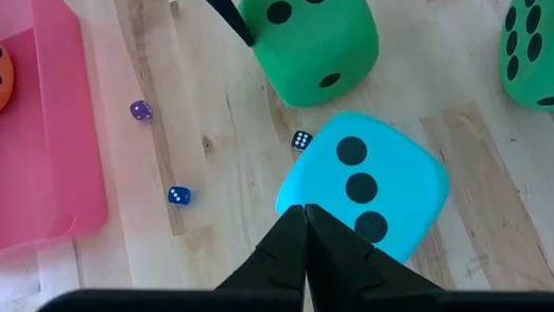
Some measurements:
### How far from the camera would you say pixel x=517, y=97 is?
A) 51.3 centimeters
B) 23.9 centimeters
B

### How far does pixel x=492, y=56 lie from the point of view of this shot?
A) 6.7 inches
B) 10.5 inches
B

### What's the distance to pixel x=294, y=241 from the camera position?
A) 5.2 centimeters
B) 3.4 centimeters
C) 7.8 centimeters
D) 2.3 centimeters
C

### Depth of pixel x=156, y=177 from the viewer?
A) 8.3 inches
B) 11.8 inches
B

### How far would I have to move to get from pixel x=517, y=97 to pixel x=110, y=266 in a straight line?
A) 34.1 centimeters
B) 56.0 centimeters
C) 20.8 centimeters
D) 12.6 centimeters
A

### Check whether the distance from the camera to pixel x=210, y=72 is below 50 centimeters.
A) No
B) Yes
B

